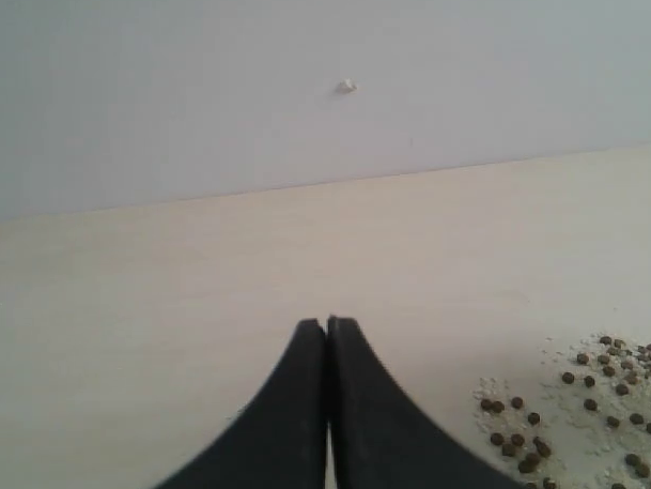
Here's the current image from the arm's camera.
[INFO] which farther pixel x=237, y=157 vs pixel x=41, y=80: pixel x=237, y=157
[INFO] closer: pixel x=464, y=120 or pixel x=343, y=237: pixel x=343, y=237
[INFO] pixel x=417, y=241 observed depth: 562 millimeters
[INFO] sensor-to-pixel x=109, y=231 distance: 613 millimeters
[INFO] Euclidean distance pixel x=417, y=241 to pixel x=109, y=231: 353 millimeters
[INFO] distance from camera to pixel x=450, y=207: 626 millimeters
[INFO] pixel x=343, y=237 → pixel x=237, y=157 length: 183 millimeters
